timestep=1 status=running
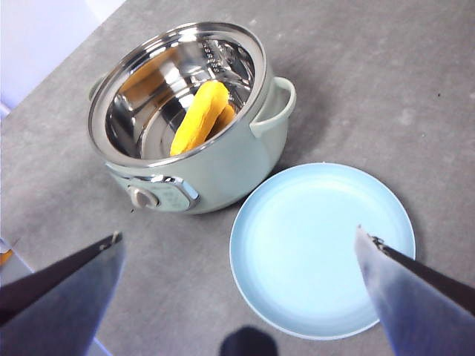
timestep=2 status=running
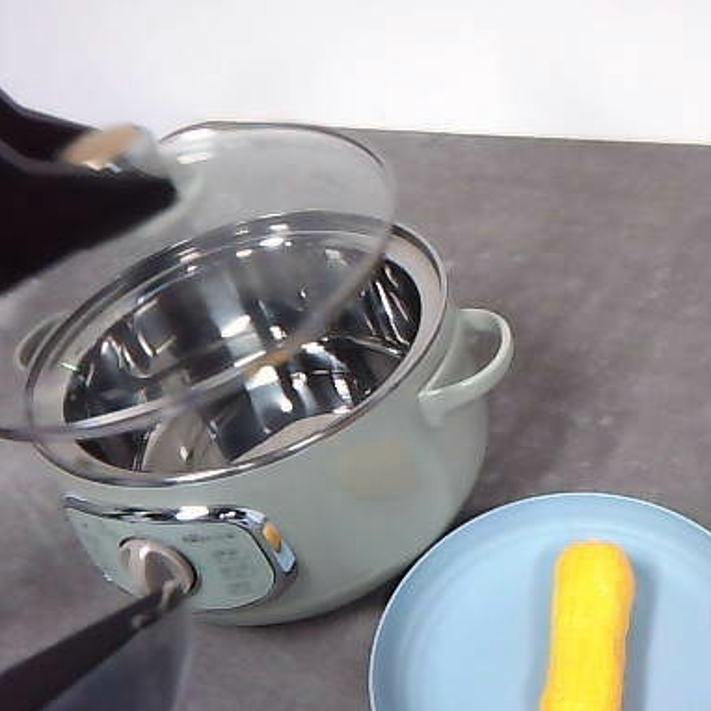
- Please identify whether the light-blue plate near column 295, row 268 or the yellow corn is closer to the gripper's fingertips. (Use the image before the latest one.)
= light-blue plate
